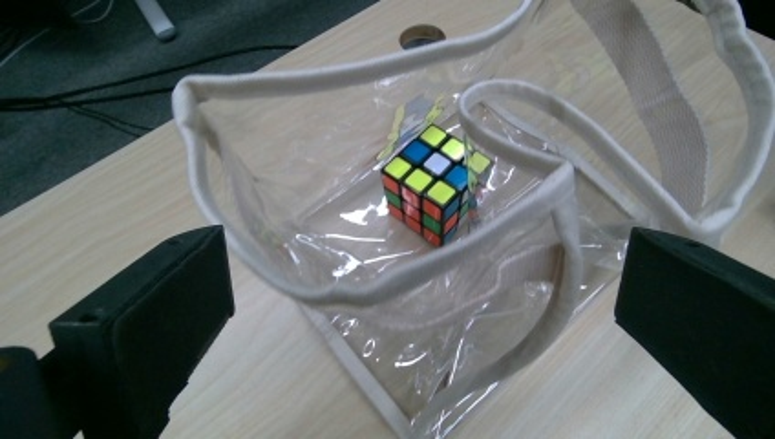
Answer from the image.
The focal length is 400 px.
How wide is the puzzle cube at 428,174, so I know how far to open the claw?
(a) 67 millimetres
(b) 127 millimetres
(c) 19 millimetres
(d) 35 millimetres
(a) 67 millimetres
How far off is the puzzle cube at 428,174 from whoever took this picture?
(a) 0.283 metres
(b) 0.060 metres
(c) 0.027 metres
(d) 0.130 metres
(a) 0.283 metres
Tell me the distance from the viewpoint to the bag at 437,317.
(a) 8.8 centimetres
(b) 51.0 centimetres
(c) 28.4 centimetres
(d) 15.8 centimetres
(c) 28.4 centimetres
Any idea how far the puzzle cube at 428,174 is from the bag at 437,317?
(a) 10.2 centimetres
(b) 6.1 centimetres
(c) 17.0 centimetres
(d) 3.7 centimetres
(a) 10.2 centimetres
